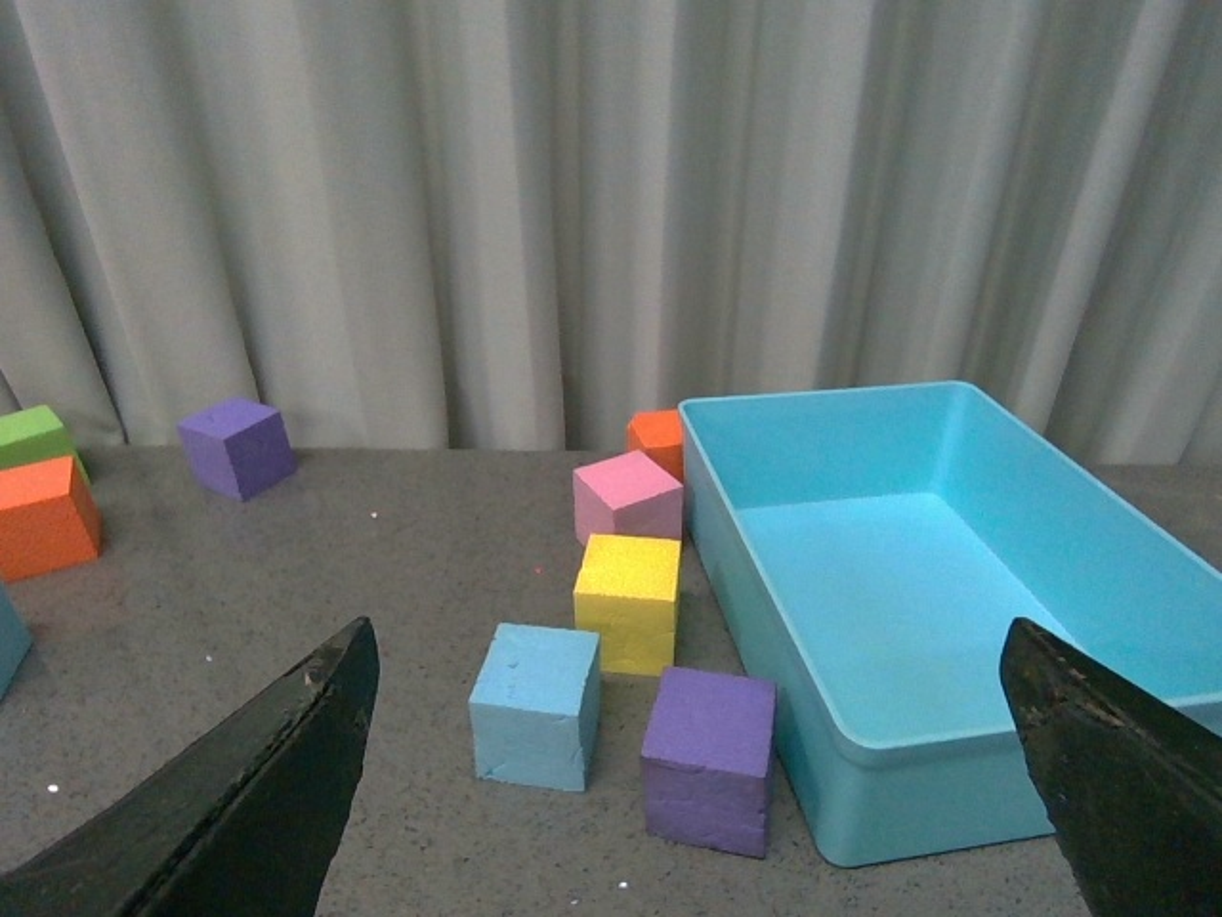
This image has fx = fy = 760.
The physical width of the purple cube comes out to 58 millimeters.
The estimate for the length of the purple cube is 82 millimeters.
